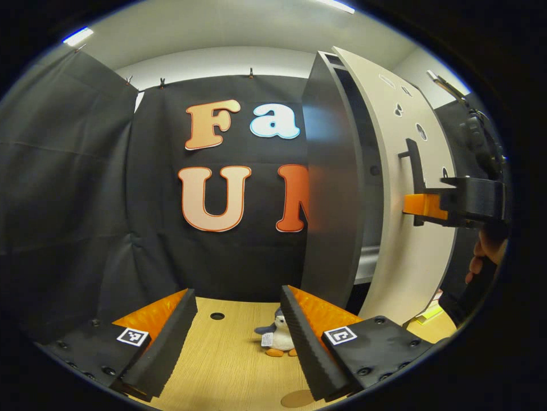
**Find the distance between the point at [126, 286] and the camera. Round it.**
0.59 m.

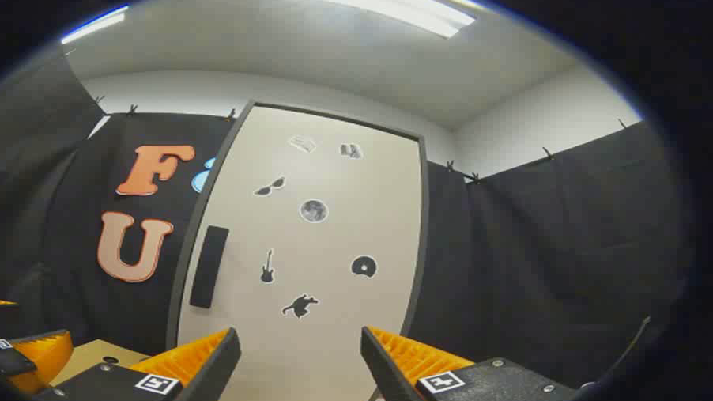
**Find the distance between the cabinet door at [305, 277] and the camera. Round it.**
0.35 m.

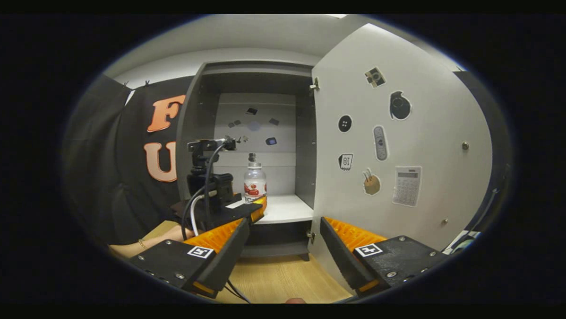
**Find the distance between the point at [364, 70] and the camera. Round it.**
0.20 m.

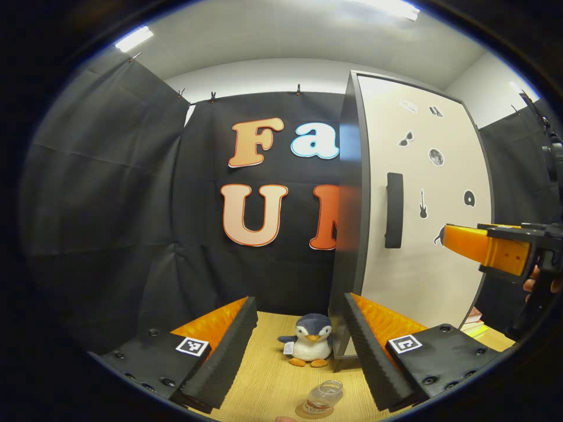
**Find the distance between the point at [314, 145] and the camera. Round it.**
0.84 m.

